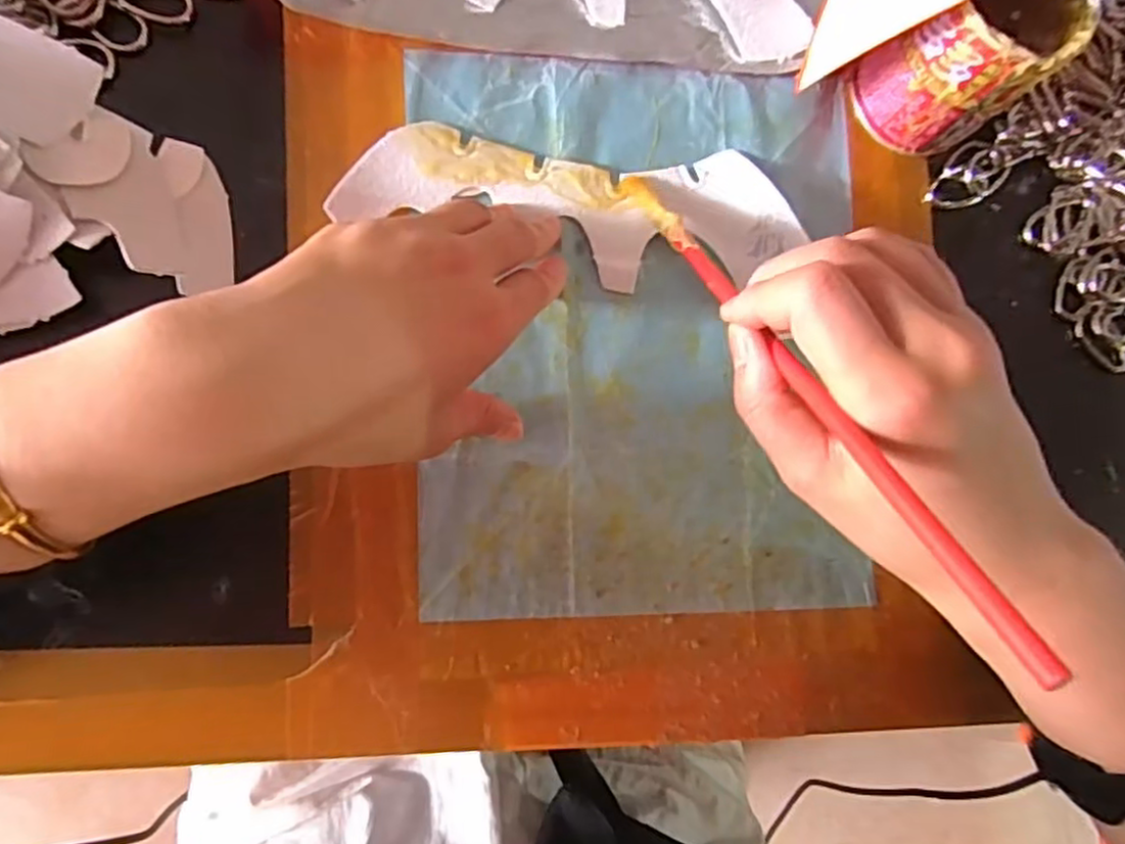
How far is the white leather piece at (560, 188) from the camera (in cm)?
30.4
